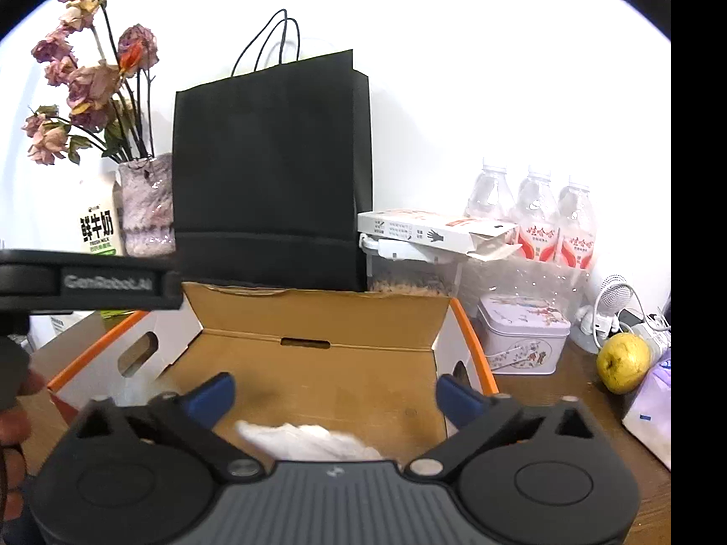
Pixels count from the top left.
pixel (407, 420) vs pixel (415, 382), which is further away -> Pixel (415, 382)
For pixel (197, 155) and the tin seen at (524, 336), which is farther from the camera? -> Pixel (197, 155)
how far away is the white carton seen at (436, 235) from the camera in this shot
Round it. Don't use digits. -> Twenty-seven centimetres
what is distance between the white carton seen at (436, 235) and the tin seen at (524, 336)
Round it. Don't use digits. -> Fourteen centimetres
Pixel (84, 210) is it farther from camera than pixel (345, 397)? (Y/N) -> Y
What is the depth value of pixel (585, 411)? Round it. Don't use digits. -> Seven centimetres
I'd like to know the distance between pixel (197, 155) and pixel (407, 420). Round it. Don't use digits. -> Thirty-seven centimetres
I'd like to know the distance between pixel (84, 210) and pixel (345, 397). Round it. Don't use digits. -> Forty-six centimetres
